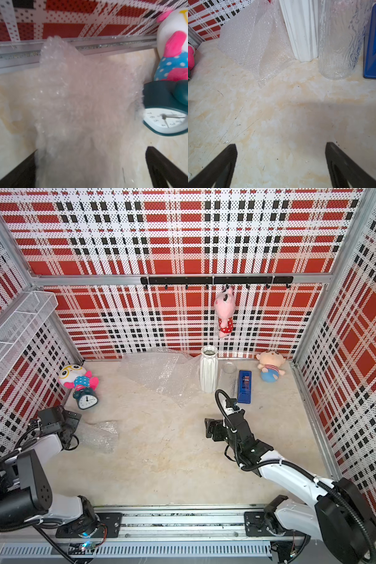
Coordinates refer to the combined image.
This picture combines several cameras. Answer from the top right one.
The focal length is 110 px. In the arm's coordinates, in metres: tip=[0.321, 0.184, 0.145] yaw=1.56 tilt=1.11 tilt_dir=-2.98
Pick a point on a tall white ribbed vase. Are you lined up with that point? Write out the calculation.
Tall white ribbed vase: pixel (300, 29)
Spot straight below the gripper: (303, 163)
Offset right in the picture ≈ 0.040 m (measured parallel to the ground, though from here the point appears left of the landing spot)
Offset up in the picture ≈ 0.229 m
Picture right, in the arm's axes = (cos(yaw), sin(yaw)) = (cos(1.56), sin(1.56)) = (0.011, 1.000)
Picture up, in the arm's axes = (-sin(yaw), cos(yaw)) = (-1.000, 0.011)
Move = offset right × picture right + offset up × picture up = 0.040 × (0.011, 1.000) + 0.229 × (-1.000, 0.011) = (-0.229, 0.043) m
Goal = tip + move = (0.321, 0.184) + (-0.229, 0.043) = (0.092, 0.227) m
Length of the move = √((-0.229)² + 0.043²) = 0.233 m
Lined up (within 0.02 m)? 0.233 ≥ 0.02, so no
